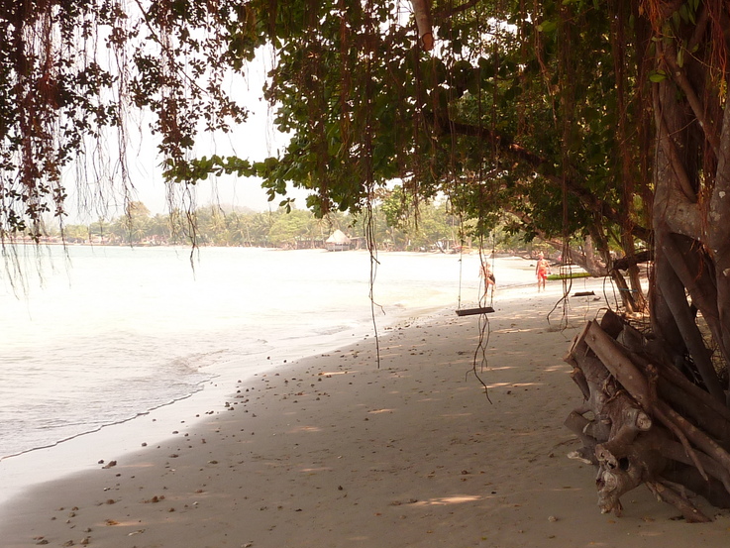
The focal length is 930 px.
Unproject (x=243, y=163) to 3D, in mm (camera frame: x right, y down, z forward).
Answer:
(-1080, -1009, 8566)

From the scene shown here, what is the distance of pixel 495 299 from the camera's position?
83.8 ft

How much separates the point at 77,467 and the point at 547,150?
5.20 meters

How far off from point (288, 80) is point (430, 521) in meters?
3.64

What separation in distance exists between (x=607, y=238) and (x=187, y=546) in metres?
5.68

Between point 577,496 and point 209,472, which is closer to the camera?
point 577,496

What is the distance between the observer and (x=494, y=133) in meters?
7.12

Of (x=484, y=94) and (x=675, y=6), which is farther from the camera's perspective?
(x=484, y=94)

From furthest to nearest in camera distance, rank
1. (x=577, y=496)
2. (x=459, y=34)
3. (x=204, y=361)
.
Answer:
(x=204, y=361)
(x=459, y=34)
(x=577, y=496)

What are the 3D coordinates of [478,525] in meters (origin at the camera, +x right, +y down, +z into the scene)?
(0.68, 1.47, 5.40)

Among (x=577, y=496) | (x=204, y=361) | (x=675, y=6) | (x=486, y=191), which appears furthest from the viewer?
(x=204, y=361)

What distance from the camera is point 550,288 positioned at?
1144 inches

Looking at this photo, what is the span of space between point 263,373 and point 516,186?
21.2 ft

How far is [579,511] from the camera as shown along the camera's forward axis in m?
5.35

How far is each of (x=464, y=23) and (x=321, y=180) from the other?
5.53 ft

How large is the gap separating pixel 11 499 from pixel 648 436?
5.23 meters

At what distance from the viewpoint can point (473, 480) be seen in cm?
652

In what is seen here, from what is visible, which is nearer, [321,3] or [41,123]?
[41,123]

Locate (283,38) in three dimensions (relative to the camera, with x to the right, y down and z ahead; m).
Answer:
(-0.56, -1.69, 6.74)

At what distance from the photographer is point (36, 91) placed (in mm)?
4601

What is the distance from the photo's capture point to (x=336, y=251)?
70626mm

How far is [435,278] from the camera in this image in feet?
132

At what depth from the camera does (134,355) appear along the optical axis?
1866cm
